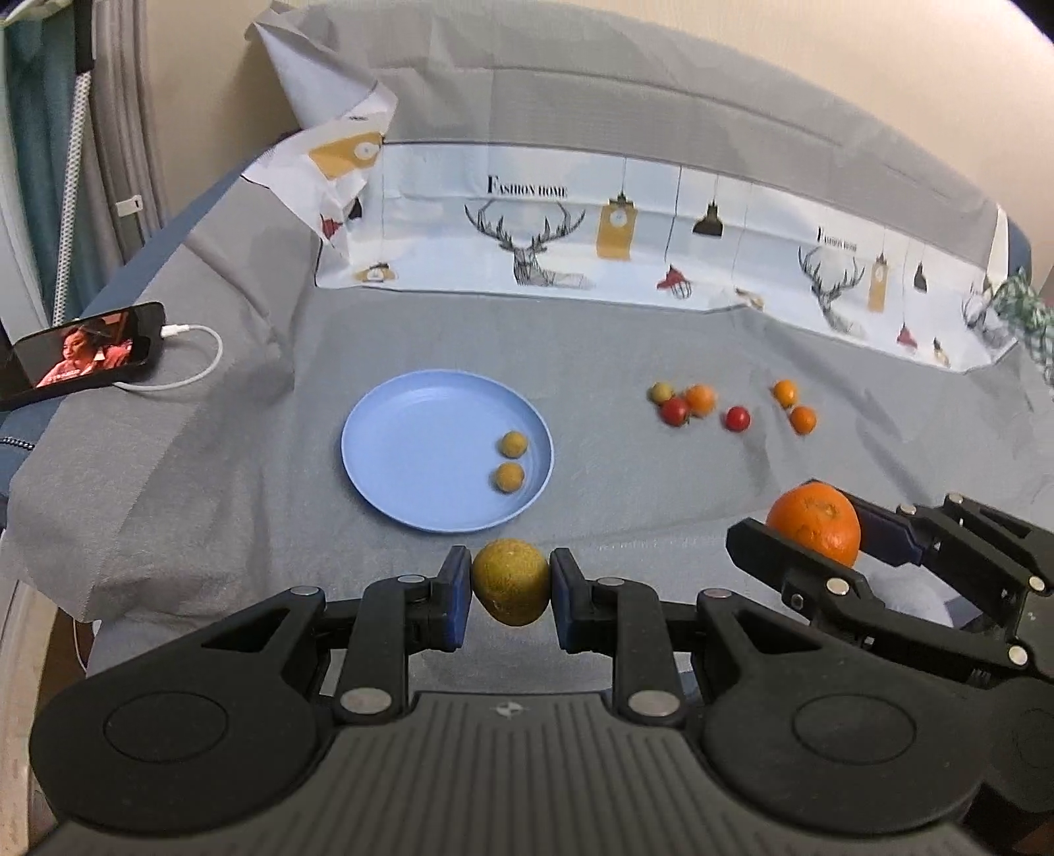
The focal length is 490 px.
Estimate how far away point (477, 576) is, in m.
0.132
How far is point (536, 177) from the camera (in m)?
0.672
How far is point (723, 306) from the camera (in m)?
0.707
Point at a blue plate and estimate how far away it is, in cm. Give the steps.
Location: (422, 455)
Edges: (340, 451), (553, 451)
Size in the image = 553 - 340 = 213 px
Actual size ≈ 19.5 cm
Depth = focal length * actual size / size in the image = 490 * 19.5 / 213 = 44.9 cm
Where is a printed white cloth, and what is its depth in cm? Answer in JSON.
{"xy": [593, 231], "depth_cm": 73.4}
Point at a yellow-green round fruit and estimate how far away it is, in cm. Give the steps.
Location: (511, 590)
Edges: (511, 538), (511, 626)
Size in the image = 626 - 538 = 88 px
Actual size ≈ 2.5 cm
Depth = focal length * actual size / size in the image = 490 * 2.5 / 88 = 13.9 cm
